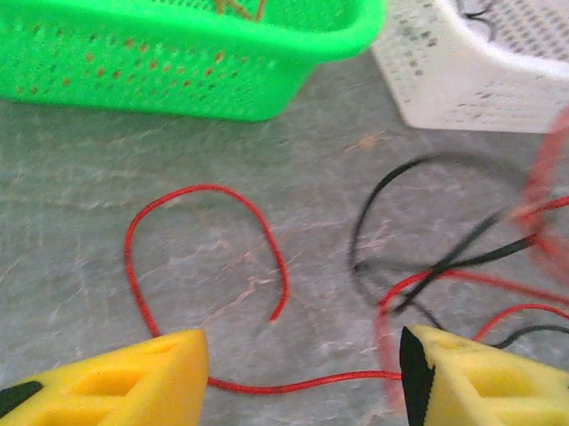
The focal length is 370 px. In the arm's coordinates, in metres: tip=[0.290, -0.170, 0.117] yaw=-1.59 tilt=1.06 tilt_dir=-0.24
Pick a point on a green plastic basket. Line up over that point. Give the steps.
Green plastic basket: pixel (152, 47)
Spot straight below the gripper: (227, 393)
Offset right in the image ≈ -0.064 m
Offset up in the image ≈ 0.142 m
Image right, in the arm's axes = (cos(yaw), sin(yaw)) = (cos(-1.59), sin(-1.59)) = (-0.019, -1.000)
Image up, in the arm's axes = (-sin(yaw), cos(yaw)) = (1.000, -0.019)
Move = offset right × image right + offset up × image up = -0.064 × (-0.019, -1.000) + 0.142 × (1.000, -0.019) = (0.143, 0.061) m
New position = tip + move = (0.290, -0.170) + (0.143, 0.061) = (0.433, -0.109) m
Length of the move = √(0.143² + 0.061²) = 0.155 m
Already lined up (within 0.02 m)? 0.155 ≥ 0.02, so no
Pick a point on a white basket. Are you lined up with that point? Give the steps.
White basket: pixel (452, 79)
Spot straight below the gripper: (227, 393)
Offset right in the image ≈ 0.122 m
Offset up in the image ≈ 0.190 m
Image right, in the arm's axes = (cos(yaw), sin(yaw)) = (cos(-1.59), sin(-1.59)) = (-0.019, -1.000)
Image up, in the arm's axes = (-sin(yaw), cos(yaw)) = (1.000, -0.019)
Move = offset right × image right + offset up × image up = 0.122 × (-0.019, -1.000) + 0.190 × (1.000, -0.019) = (0.188, -0.126) m
New position = tip + move = (0.290, -0.170) + (0.188, -0.126) = (0.478, -0.296) m
Length of the move = √(0.188² + (-0.126)²) = 0.226 m
Lined up (within 0.02 m)? 0.226 ≥ 0.02, so no
